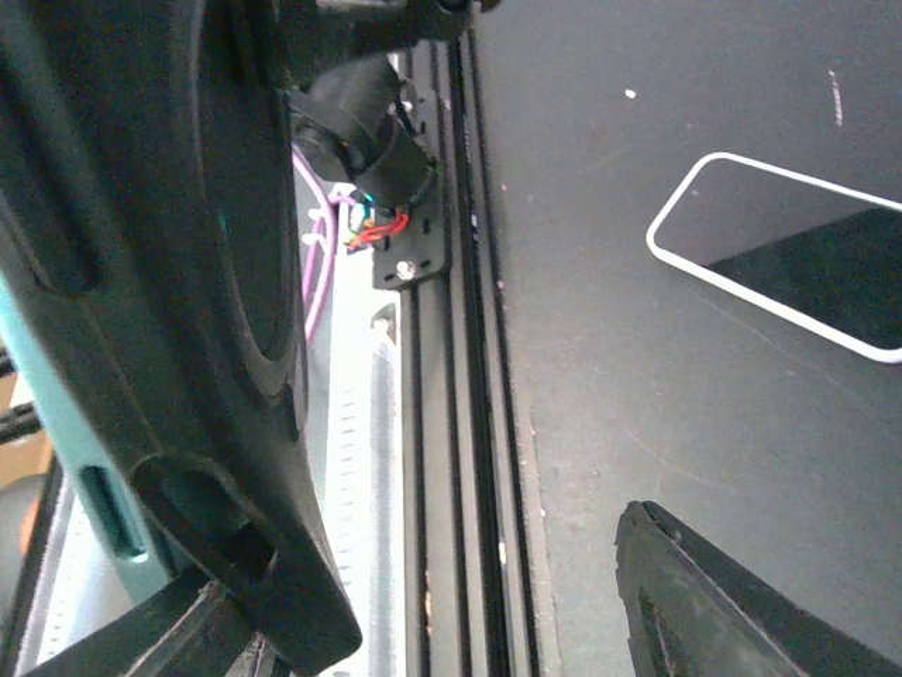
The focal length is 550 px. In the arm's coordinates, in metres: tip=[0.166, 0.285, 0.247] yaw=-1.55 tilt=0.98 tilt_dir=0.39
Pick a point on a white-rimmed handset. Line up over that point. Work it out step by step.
White-rimmed handset: pixel (797, 243)
Spot straight below the gripper: (461, 532)
Offset right in the image ~ 0.092 m
Offset up in the image ~ 0.171 m
Image right, in the arm's axes = (cos(yaw), sin(yaw)) = (cos(-1.55), sin(-1.55)) = (0.021, -1.000)
Image up, in the arm's axes = (-sin(yaw), cos(yaw)) = (1.000, 0.021)
Move = offset right * image right + offset up * image up = 0.092 * (0.021, -1.000) + 0.171 * (1.000, 0.021) = (0.173, -0.088) m
Target = tip + move = (0.166, 0.285) + (0.173, -0.088) = (0.339, 0.197) m
Distance to move = sqrt(0.173**2 + (-0.088)**2) = 0.194 m
Lined up before moving (within 0.02 m)? 0.194 >= 0.02, so no
